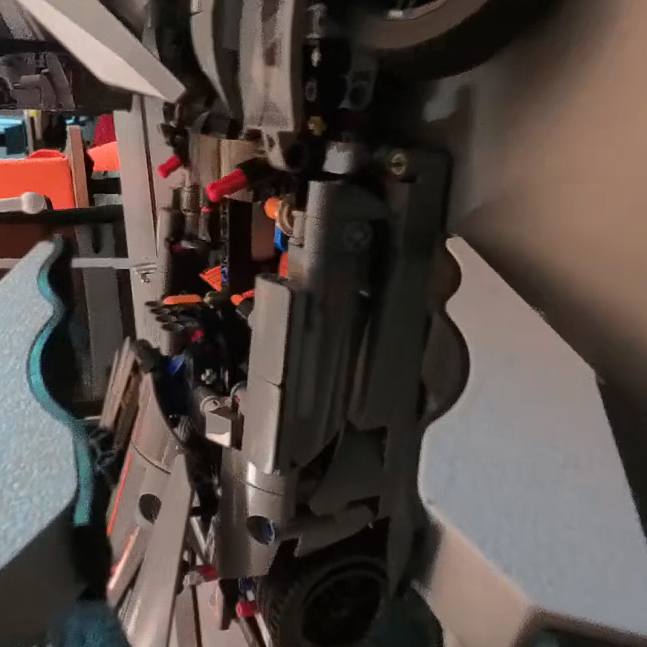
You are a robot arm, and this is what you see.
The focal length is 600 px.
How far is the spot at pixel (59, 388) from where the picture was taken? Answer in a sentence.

I'd say 9.5 cm.

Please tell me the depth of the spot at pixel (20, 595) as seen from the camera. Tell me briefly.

Looks like 6.3 cm.

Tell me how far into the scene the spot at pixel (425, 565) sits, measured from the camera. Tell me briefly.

Roughly 7.4 cm from the viewpoint.

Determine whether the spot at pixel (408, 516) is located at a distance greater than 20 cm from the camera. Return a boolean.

false

